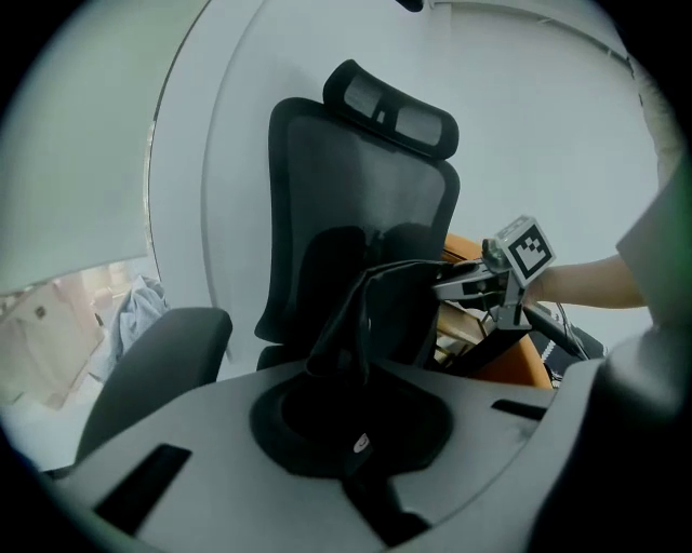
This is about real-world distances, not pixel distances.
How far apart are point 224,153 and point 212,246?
187 millimetres

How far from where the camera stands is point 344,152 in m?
0.31

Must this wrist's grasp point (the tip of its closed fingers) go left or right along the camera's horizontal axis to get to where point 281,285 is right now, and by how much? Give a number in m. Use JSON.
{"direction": "left", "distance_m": 0.142}

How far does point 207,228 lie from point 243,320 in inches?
9.25

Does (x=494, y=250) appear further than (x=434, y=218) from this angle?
No

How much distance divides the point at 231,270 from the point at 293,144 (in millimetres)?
301

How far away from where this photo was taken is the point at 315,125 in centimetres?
26.9

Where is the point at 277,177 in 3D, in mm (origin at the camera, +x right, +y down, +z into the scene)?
(-132, -186, 270)

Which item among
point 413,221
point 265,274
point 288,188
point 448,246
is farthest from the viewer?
point 448,246

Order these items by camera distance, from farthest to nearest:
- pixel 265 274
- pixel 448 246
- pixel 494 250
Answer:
1. pixel 448 246
2. pixel 265 274
3. pixel 494 250

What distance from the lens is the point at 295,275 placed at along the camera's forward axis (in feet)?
1.07

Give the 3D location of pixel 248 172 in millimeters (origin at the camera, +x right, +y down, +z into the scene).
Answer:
(-197, -206, 265)

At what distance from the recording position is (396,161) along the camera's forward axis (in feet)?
1.19

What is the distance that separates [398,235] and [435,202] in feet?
0.61

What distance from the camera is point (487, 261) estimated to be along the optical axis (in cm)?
21.6

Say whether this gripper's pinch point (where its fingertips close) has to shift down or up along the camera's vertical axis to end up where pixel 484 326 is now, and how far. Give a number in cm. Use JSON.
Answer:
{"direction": "down", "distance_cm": 22.6}

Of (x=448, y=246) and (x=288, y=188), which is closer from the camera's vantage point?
(x=288, y=188)

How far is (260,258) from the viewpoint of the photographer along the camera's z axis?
13.31 inches

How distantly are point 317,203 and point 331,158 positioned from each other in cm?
10.8

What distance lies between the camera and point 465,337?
58.7 cm

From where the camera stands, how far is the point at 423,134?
13.40 inches

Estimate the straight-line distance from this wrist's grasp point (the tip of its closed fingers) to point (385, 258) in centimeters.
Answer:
31.7

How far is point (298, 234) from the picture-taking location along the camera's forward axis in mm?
316

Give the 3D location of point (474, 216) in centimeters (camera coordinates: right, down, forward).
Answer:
(78.3, -36.3, 82.5)

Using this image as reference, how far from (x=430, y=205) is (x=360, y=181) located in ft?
0.79

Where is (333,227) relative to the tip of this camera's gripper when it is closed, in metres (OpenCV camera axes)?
(-0.036, -0.155, 0.228)
